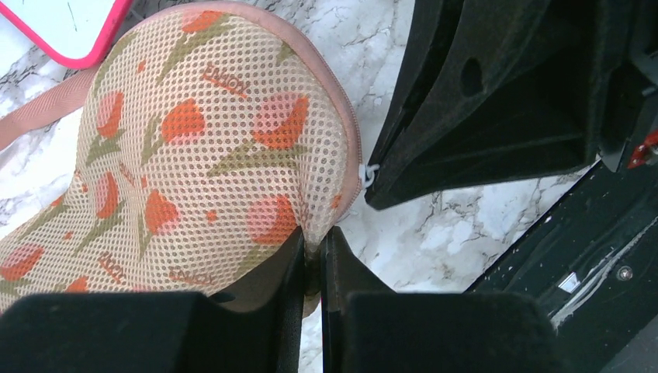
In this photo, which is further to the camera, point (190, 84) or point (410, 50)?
point (190, 84)

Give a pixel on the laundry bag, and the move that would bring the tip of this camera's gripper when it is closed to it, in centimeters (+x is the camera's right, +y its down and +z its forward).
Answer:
[194,155], offset (-5.3, -3.4, -0.3)

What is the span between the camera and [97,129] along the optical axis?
0.175 meters

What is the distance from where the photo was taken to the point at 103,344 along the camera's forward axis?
31 millimetres

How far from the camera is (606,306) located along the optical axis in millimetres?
264

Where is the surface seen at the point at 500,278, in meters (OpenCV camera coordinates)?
(0.131, 0.068, 0.260)

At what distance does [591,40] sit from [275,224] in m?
0.124

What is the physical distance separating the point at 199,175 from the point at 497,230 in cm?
21.8

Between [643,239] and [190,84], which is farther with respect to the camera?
[643,239]

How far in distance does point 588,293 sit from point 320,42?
0.925 feet

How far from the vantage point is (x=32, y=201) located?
0.231m

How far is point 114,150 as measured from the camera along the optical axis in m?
0.172

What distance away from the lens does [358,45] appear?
240mm

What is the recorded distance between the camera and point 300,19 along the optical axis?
236 millimetres

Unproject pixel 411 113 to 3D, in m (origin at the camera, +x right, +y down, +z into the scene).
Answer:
(0.026, -0.026, 0.111)

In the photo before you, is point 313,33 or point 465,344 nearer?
point 465,344

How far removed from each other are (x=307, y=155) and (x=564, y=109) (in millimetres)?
85

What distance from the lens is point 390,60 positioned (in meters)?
0.242
